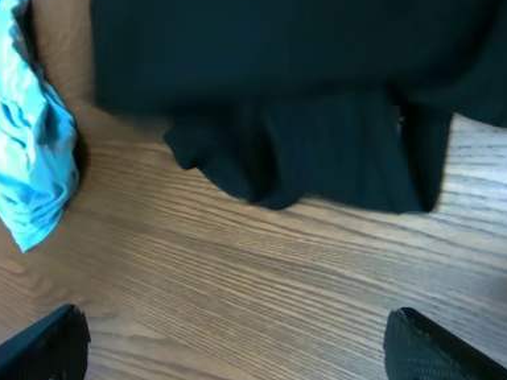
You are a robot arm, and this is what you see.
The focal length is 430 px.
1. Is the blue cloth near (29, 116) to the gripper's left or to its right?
left
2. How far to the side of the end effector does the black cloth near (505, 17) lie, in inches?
right by 4.4 inches
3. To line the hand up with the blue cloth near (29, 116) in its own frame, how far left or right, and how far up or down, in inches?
left by 8.5 inches, then down by 2.3 inches
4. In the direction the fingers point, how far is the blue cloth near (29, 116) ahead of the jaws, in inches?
approx. 13.9 inches
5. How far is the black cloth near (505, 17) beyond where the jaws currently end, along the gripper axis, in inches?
approx. 4.6 inches
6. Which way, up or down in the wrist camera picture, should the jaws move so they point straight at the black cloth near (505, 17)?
up
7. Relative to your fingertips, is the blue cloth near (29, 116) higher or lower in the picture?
higher
